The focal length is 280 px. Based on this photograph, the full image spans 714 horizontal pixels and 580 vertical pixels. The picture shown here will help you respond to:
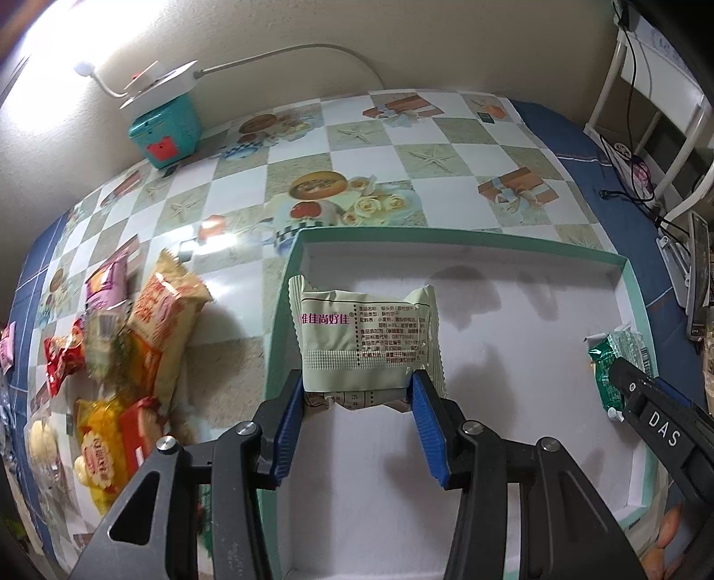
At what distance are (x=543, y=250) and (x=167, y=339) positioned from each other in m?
0.274

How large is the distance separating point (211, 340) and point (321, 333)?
0.363ft

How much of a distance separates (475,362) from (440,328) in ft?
0.104

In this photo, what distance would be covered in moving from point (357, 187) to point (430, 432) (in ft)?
0.668

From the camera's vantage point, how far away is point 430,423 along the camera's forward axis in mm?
82

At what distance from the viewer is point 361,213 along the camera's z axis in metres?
0.210

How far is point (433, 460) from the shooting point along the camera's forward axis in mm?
74

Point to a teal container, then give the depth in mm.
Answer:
[165, 130], 221 mm

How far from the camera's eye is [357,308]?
0.115 metres

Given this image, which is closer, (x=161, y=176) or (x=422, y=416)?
(x=422, y=416)

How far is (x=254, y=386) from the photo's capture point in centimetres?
16.2

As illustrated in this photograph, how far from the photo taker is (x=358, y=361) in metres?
0.109

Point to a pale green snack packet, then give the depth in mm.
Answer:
(366,339), 113 mm

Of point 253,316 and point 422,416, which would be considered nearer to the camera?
point 422,416

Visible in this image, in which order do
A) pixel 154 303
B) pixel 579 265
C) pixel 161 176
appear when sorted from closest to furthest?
pixel 154 303 → pixel 579 265 → pixel 161 176

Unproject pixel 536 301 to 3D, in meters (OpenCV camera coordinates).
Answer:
(0.134, -0.004, 0.171)

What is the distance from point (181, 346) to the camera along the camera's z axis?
0.159 meters

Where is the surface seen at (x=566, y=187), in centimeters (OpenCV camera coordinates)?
(23.8, -13.5, 22.0)

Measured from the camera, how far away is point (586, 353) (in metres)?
0.152
